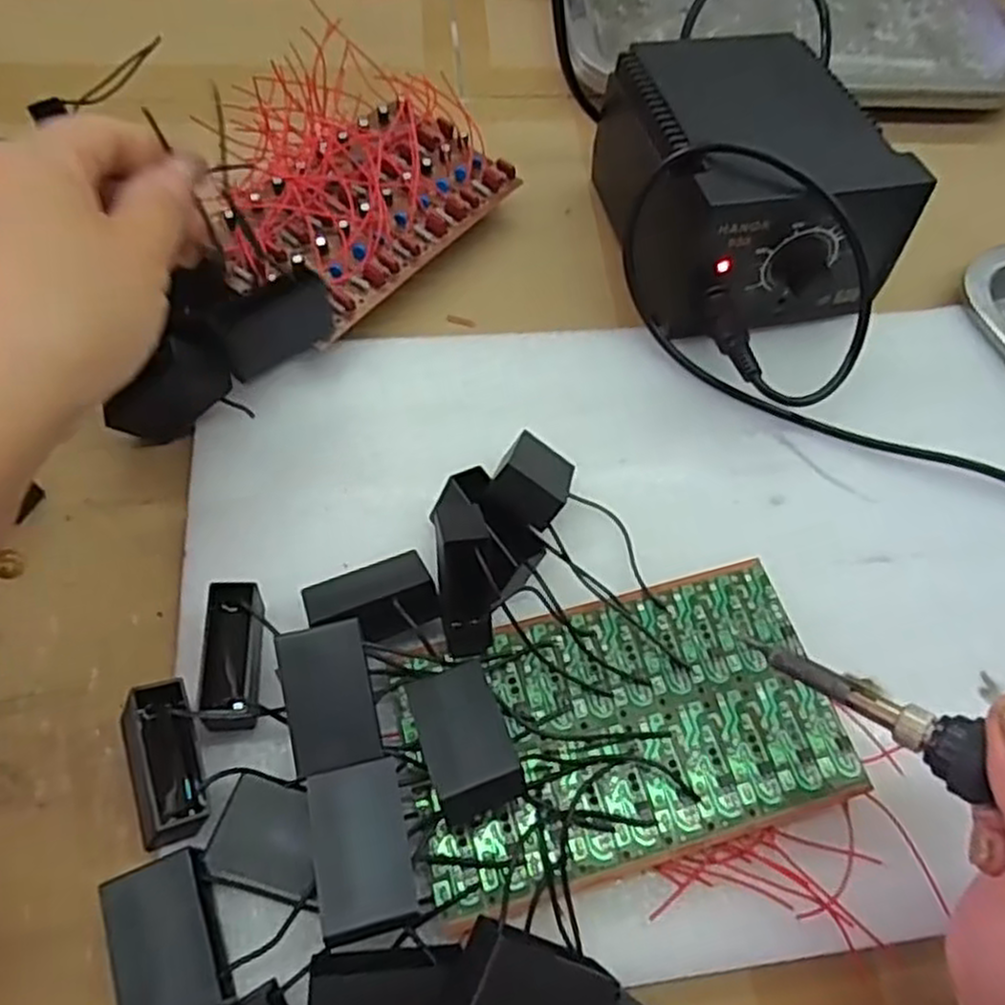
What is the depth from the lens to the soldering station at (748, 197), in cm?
39.3
